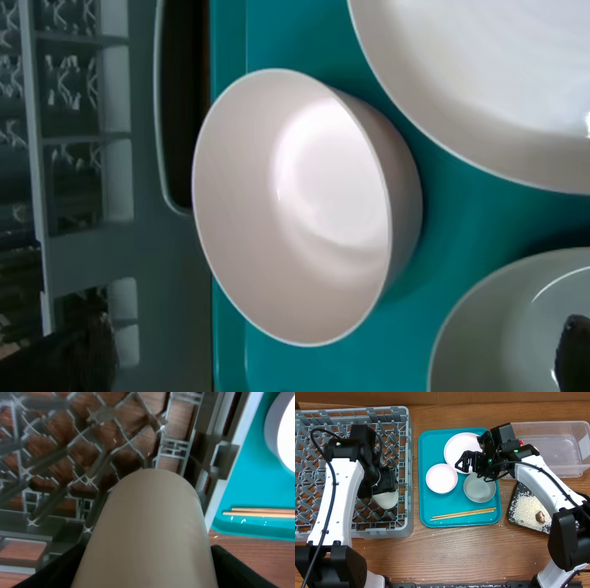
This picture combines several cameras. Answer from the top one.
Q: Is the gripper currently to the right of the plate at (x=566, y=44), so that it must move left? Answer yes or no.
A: no
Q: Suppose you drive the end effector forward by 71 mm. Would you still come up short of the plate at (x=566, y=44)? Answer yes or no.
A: yes
